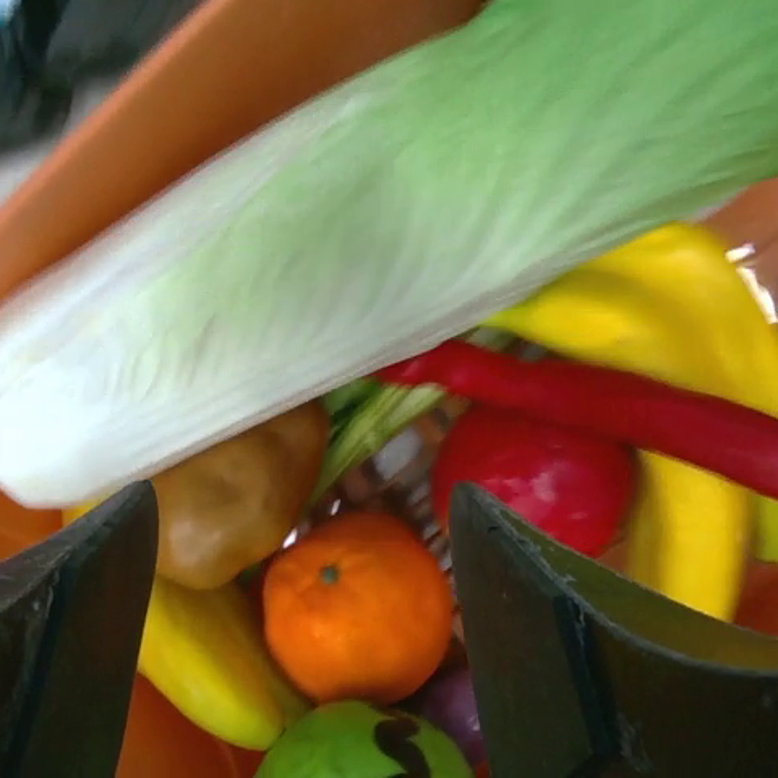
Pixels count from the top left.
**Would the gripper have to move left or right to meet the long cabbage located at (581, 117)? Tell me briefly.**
Right, judging by the image.

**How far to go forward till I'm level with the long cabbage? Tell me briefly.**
Close to 2.9in.

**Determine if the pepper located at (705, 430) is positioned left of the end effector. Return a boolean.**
false

